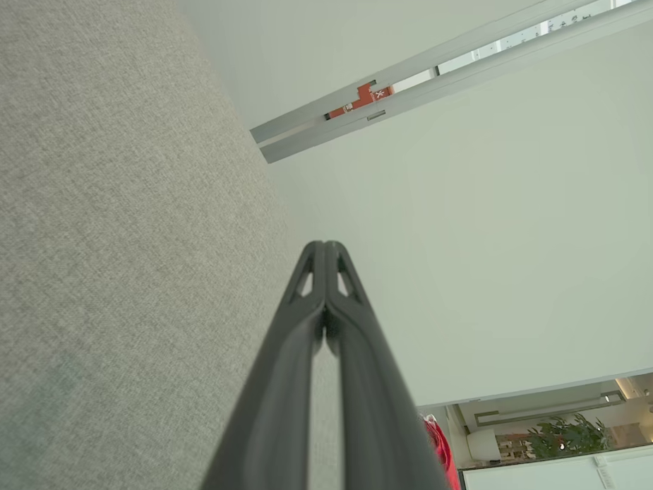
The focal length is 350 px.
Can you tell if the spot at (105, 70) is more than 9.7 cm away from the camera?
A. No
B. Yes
B
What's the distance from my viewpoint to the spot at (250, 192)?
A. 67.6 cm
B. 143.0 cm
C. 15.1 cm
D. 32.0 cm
D
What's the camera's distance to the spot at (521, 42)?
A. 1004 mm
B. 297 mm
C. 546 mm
C
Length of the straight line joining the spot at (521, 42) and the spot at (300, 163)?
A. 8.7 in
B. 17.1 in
B
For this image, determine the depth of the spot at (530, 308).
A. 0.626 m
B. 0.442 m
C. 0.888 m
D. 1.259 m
C
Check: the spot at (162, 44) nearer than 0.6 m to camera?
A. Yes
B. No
A
